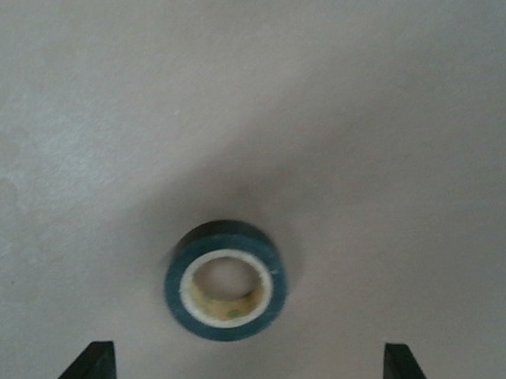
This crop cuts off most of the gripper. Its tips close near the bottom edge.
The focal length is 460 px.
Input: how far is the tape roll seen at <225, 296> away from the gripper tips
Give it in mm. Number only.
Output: 59
